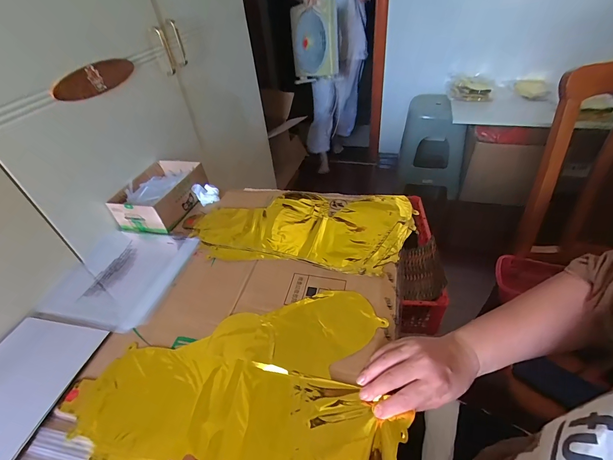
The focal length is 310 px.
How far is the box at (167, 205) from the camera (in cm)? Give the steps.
Edges: (121, 229), (202, 164)
Real size ≈ 23.6 cm
Size in pixels = sqrt((202 - 121)^2 + (229 - 164)^2) = 104 px
Distance from the camera = focal length * real size / size in pixels = 310 * 23.6 / 104 = 70.3 cm
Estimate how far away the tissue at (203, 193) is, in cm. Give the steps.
Edges: (191, 190), (219, 190)
Real size ≈ 6.3 cm
Size in pixels = 219 - 191 = 28 px
Distance from the camera = focal length * real size / size in pixels = 310 * 6.3 / 28 = 69.8 cm
